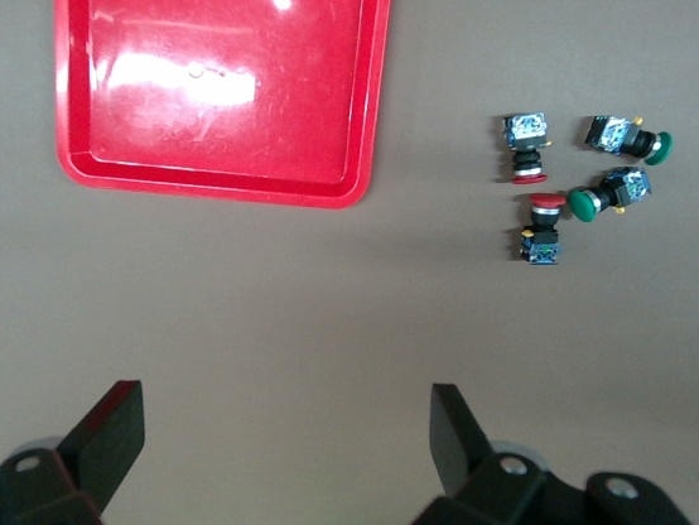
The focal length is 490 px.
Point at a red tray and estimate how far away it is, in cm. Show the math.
Location: (220, 54)
Endpoints: (56, 48), (380, 79)
Size in pixels = sqrt((380 - 56)^2 + (79 - 48)^2) = 325 px
Actual size ≈ 33.2 cm
Depth = focal length * actual size / size in pixels = 490 * 33.2 / 325 = 50.1 cm
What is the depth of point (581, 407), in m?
0.632
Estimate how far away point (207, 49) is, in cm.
52.2
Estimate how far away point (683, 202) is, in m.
0.574
